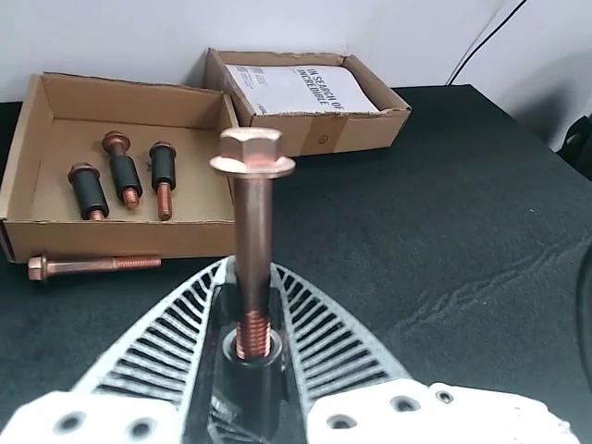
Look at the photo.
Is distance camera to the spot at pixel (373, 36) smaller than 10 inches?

No.

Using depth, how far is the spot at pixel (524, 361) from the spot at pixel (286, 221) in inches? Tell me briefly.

Estimated: 8.1 inches.

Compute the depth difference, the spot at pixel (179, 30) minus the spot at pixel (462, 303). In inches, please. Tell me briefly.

About 2.6 inches further away.

